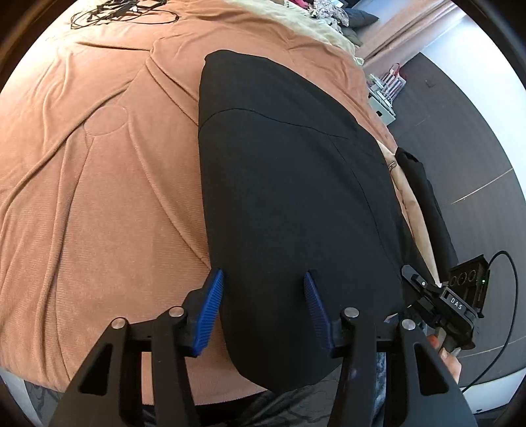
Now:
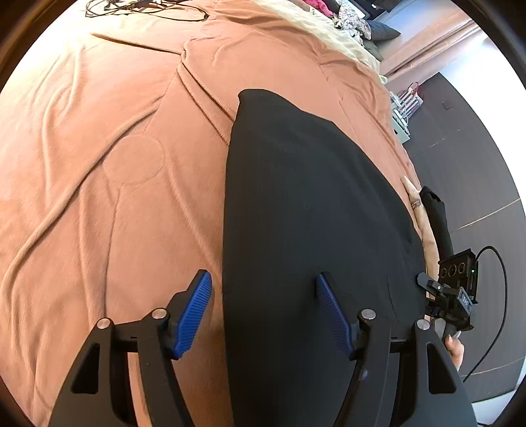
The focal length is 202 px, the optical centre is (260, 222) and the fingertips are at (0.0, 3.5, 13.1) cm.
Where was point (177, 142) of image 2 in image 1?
[138, 107]
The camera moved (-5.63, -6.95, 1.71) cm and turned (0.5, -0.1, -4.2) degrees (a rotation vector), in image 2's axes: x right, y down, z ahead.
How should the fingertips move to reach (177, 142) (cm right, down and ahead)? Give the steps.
In image 1: (138, 107)
Lens distortion: too large to triangulate
Estimated depth ≈ 15.5 cm
Right of the camera ≈ -7.2 cm
Down from the camera ≈ -6.9 cm
Offset = (right, down, depth) - fingertips = (-7.2, -6.9, 15.5) - (0.0, 3.5, 13.1) = (-7.2, -10.4, 2.4) cm
Would the fingertips close on that exact spot? no
